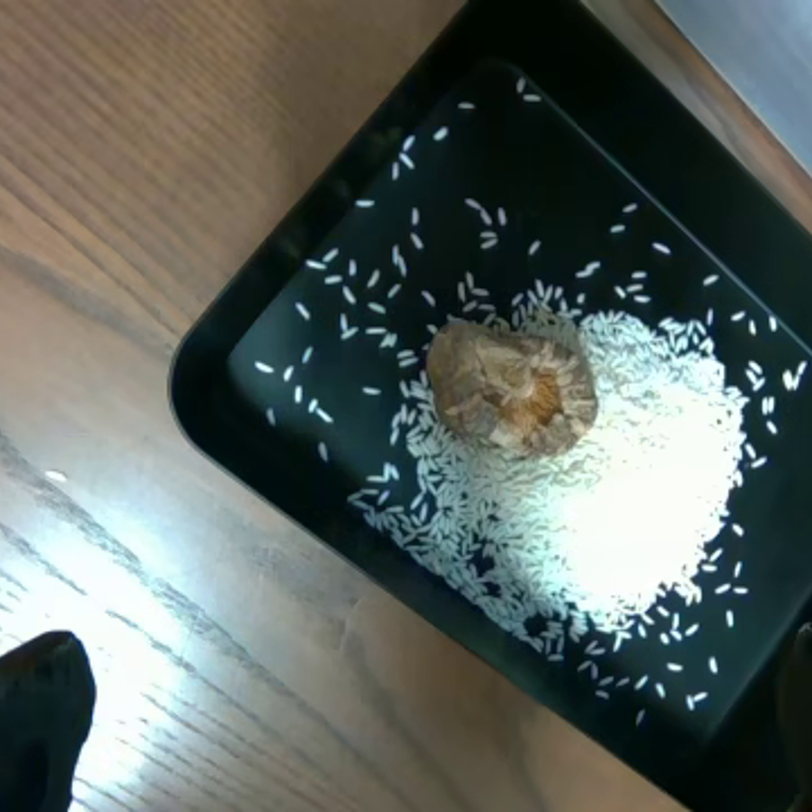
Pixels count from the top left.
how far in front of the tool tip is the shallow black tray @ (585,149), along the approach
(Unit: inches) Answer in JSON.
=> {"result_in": 8.7}
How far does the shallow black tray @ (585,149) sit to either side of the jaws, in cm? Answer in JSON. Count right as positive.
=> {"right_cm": 5.6}
